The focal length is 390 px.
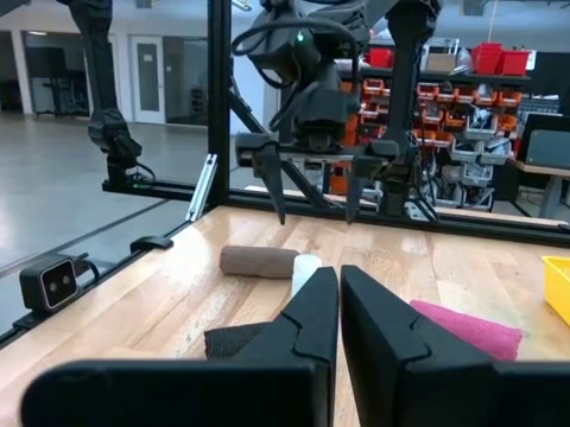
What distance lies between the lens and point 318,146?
1.387 feet

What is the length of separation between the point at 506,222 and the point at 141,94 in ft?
16.17

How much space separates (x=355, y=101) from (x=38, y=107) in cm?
564.4

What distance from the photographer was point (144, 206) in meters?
3.36

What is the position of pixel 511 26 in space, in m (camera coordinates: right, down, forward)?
(2.355, -1.945, 3.908)

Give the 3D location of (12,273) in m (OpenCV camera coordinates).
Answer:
(-1.517, 0.335, 2.186)

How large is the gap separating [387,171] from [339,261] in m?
0.22

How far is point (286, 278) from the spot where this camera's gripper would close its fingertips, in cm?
41.8

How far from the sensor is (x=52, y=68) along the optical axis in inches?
188.15

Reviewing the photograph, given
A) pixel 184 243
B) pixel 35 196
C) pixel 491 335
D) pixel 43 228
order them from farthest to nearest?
pixel 35 196, pixel 43 228, pixel 184 243, pixel 491 335

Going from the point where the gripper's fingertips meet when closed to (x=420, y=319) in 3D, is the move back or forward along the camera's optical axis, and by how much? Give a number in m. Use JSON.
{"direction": "back", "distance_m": 0.037}

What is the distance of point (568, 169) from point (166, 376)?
2.43 metres

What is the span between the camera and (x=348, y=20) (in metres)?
0.45

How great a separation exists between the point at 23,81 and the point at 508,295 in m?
5.78

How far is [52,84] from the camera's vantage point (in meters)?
4.83

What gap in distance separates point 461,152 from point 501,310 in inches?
72.64

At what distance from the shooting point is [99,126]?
0.81 metres

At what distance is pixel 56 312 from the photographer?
16.74 inches

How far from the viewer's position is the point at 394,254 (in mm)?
627

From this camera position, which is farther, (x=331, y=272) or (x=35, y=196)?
(x=35, y=196)

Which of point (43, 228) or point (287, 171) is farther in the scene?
point (43, 228)

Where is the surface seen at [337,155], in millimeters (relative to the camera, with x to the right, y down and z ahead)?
(60, -64, 430)

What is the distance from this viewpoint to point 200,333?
0.40m

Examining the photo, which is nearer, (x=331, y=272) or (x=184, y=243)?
(x=331, y=272)

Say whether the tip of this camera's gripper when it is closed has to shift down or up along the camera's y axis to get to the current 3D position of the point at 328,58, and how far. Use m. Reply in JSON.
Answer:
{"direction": "up", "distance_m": 0.199}

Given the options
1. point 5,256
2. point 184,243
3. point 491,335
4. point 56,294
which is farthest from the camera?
point 5,256

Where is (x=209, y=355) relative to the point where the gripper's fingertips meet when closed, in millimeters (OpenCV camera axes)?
(-81, 107, 234)
